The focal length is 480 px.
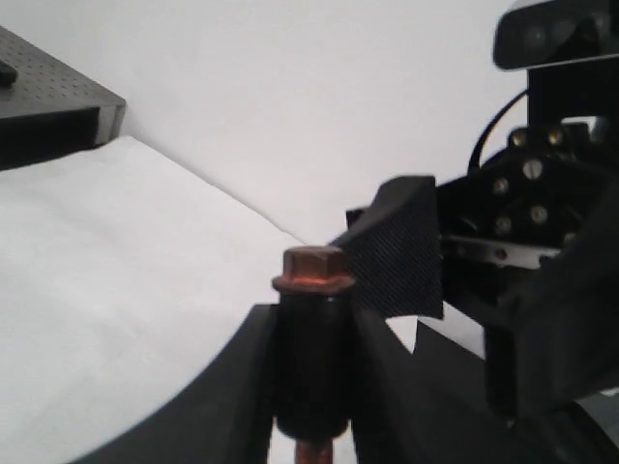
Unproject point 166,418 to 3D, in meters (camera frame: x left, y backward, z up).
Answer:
(0.021, -0.069, -0.030)

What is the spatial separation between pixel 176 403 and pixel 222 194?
72.5cm

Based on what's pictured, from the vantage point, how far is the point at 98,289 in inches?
20.08

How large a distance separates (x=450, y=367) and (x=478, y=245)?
20.99 inches

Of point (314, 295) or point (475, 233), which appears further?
point (475, 233)

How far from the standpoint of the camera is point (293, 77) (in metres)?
0.69

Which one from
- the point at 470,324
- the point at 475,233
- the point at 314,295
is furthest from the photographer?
the point at 470,324

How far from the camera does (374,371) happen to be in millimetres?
85

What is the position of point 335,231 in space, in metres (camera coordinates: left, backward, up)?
(-0.039, -0.756, -0.032)

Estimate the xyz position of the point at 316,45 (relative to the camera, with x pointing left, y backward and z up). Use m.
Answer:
(-0.009, -0.668, 0.231)

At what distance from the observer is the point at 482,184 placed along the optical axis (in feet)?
0.64

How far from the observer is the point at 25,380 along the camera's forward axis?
39.7 cm

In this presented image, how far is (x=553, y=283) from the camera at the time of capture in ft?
0.43

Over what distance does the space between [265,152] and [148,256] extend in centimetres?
25.5

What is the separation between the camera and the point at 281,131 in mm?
728

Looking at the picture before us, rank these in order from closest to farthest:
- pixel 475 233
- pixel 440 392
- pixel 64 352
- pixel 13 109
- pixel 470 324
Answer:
1. pixel 440 392
2. pixel 475 233
3. pixel 64 352
4. pixel 13 109
5. pixel 470 324

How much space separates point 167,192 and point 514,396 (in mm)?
670

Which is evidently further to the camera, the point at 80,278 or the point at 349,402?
the point at 80,278

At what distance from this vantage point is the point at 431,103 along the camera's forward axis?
646 millimetres

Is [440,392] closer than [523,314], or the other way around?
[440,392]

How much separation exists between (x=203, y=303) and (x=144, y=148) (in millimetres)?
361

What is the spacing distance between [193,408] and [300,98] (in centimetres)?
65.9

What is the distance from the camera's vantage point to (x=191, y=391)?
7.7 centimetres
